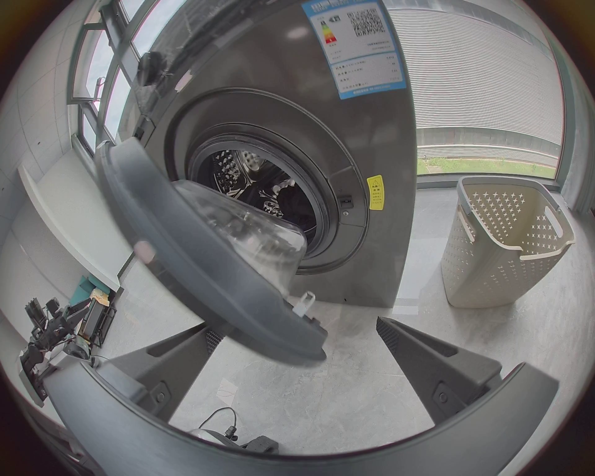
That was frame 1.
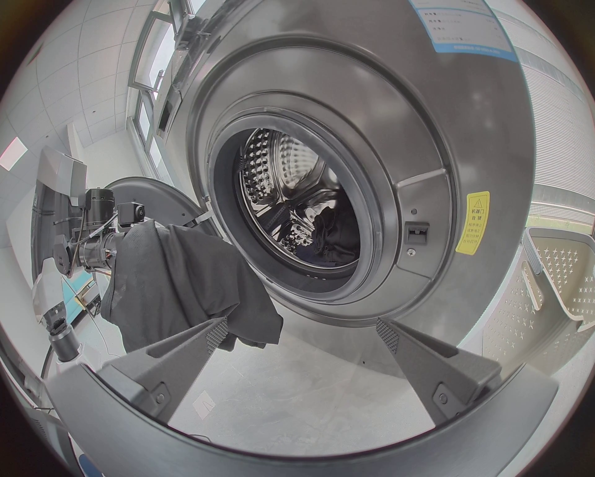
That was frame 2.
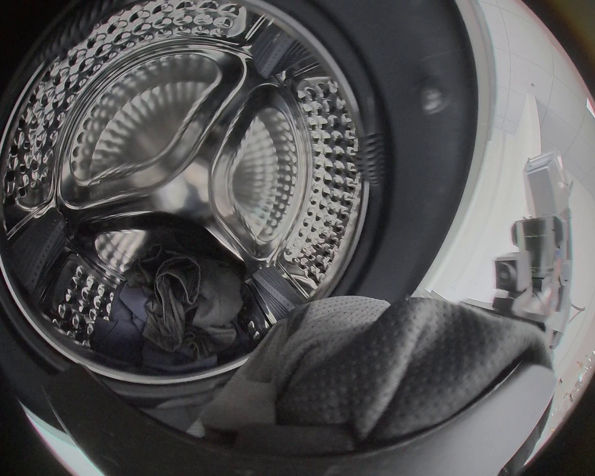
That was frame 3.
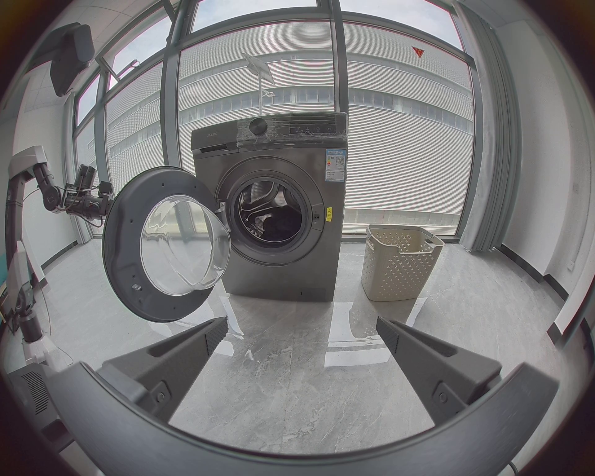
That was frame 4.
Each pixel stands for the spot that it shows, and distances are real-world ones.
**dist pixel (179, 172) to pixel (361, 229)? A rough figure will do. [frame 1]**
39 centimeters.

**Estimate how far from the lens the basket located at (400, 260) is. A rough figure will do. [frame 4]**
65 centimeters.

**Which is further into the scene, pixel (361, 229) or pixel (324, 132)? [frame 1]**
Pixel (361, 229).

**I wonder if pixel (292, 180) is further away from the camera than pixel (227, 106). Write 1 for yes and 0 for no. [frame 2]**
1

